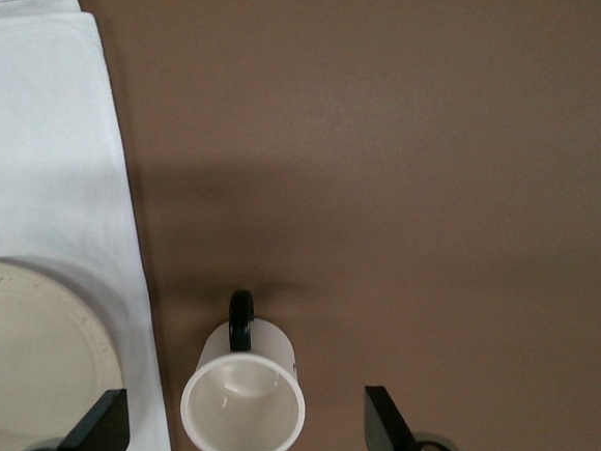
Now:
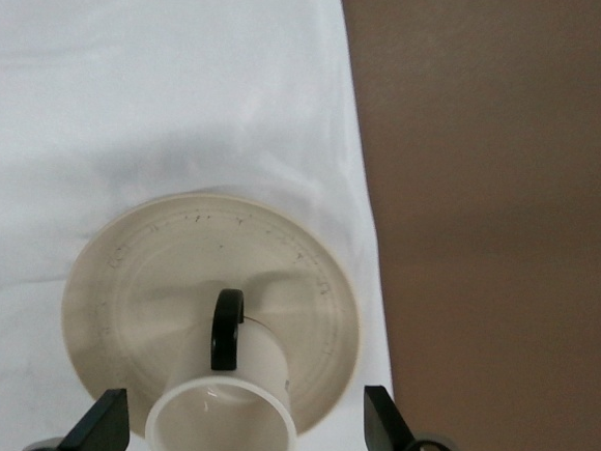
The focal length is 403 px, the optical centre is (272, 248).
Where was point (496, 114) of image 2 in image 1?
[241, 227]
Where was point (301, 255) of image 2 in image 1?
[84, 318]
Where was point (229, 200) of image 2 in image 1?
[25, 268]
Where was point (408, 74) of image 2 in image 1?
[173, 189]
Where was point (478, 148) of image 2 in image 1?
[228, 251]
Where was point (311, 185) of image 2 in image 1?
[95, 263]
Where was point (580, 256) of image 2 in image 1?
[314, 345]
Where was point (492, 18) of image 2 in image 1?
[234, 158]
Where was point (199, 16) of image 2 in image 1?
[10, 127]
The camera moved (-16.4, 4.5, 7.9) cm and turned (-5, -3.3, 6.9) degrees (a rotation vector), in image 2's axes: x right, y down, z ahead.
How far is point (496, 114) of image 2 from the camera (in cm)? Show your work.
In image 1: (241, 227)
Lens distortion: small
Corrected for the turn = (241, 227) rotated by (5, 3.3, -6.9) degrees = (260, 194)
Shift in x = 260 − 496 = -236 px
Pixels from centre = 260 − 272 = -12 px
Depth = (focal length × move right − pixels from centre × move ahead) ÷ shift = (403 × (-16.4) − (-12) × 7.9) ÷ (-236) = (-6609.2 − (-94.8)) ÷ (-236) = -6514.4 ÷ (-236) = 27.6 cm
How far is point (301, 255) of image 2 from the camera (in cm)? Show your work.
In image 1: (84, 318)
Lens distortion: small
Corrected for the turn = (84, 318) rotated by (5, 3.3, -6.9) degrees = (121, 301)
Shift in x = 121 − 301 = -180 px
Pixels from centre = 121 − 272 = -151 px
Depth = (focal length × move right − pixels from centre × move ahead) ÷ shift = (403 × (-16.4) − (-151) × 7.9) ÷ (-180) = (-6609.2 − (-1192.9)) ÷ (-180) = -5416.3 ÷ (-180) = 30.1 cm
